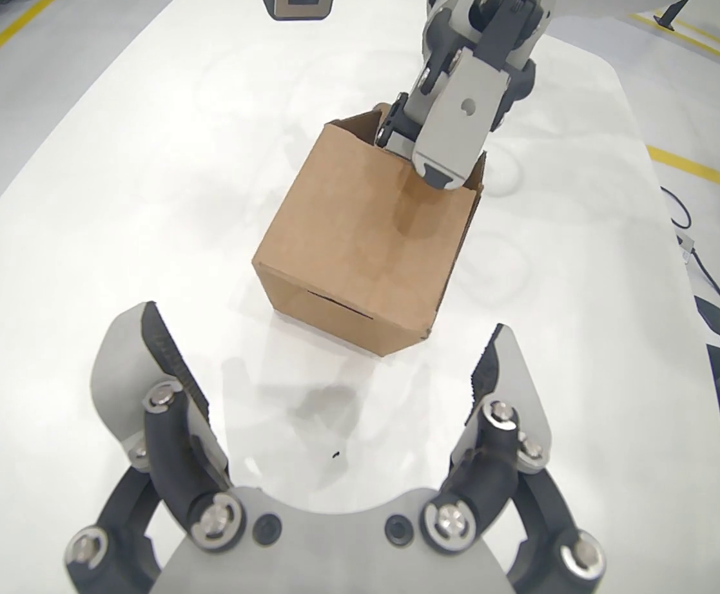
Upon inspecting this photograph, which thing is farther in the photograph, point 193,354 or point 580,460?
point 580,460

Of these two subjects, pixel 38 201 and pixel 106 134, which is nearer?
pixel 38 201

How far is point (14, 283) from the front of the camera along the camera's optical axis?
174 mm

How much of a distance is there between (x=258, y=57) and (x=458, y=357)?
35.0 centimetres

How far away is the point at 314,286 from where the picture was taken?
13.5cm

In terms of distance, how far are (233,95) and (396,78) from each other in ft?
0.558

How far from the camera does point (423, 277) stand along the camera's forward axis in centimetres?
14.4

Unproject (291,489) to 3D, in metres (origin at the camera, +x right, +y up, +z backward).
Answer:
(-0.037, -0.103, -0.157)

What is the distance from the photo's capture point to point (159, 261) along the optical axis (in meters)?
0.201

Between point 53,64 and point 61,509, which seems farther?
point 53,64

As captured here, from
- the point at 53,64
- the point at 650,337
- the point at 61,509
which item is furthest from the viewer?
the point at 53,64

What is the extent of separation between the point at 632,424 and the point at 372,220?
0.782 feet

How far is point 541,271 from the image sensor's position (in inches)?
10.30

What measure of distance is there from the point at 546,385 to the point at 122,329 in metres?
0.247

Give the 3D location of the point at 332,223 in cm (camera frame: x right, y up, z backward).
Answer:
(-1.3, 3.4, -14.5)

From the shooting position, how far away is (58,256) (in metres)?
0.188

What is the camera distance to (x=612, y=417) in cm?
21.7

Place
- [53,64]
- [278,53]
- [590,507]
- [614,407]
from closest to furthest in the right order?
[590,507]
[614,407]
[278,53]
[53,64]

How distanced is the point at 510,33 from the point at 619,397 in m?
0.244

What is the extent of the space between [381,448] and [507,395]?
108 millimetres

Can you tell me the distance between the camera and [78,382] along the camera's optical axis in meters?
0.157

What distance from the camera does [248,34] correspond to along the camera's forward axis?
12.83 inches

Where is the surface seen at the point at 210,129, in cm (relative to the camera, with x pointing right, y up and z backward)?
(-12.9, 14.6, -26.0)
